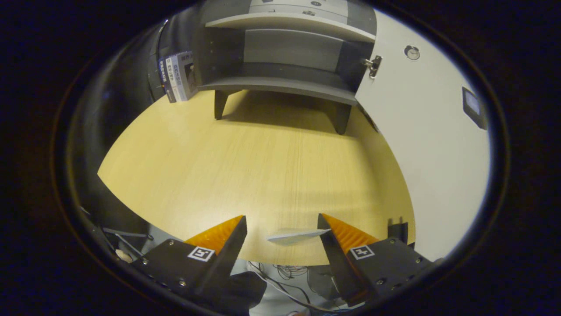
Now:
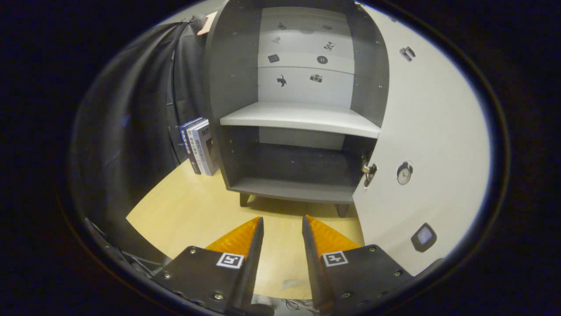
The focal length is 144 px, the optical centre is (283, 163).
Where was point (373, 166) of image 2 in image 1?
[377, 57]
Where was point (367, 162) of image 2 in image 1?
[368, 58]
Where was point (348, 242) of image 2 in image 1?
on the gripper
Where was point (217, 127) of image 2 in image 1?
[200, 30]
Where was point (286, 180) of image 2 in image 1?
[273, 77]
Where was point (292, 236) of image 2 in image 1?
[280, 148]
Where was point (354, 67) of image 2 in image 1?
out of view
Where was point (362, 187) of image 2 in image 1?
[367, 80]
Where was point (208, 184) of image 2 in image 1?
[183, 108]
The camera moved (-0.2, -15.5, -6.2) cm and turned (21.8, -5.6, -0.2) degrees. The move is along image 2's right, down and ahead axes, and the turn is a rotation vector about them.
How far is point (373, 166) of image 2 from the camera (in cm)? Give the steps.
Match in image 1: (377, 57)
Lens distortion: too large to triangulate
Estimated depth ≈ 25.3 cm
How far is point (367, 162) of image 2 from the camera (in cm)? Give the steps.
Match in image 1: (368, 58)
Lens distortion: too large to triangulate
Estimated depth ≈ 28.4 cm
